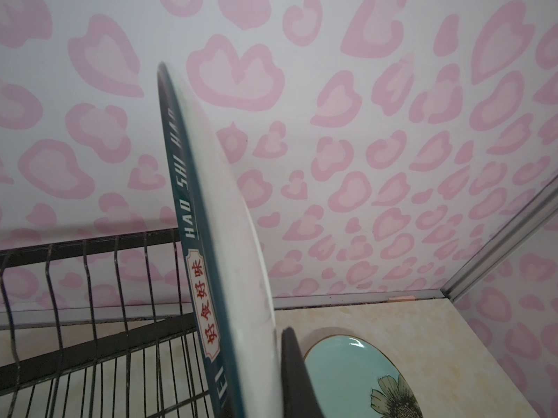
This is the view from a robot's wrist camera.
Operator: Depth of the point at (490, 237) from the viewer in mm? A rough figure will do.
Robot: It's 539 millimetres away.
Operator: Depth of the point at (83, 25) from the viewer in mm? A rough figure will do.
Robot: It's 197 millimetres away.
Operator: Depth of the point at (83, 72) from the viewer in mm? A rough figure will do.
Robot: It's 215 millimetres away.
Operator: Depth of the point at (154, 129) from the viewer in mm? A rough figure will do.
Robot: It's 259 millimetres away.
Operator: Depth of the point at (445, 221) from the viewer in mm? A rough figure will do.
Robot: It's 470 millimetres away.
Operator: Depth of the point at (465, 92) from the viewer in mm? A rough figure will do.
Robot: It's 317 millimetres away.
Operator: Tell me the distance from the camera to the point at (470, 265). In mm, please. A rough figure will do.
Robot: The point at (470, 265) sits about 578 millimetres away.
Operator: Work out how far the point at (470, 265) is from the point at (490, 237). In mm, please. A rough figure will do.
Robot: ~79 millimetres
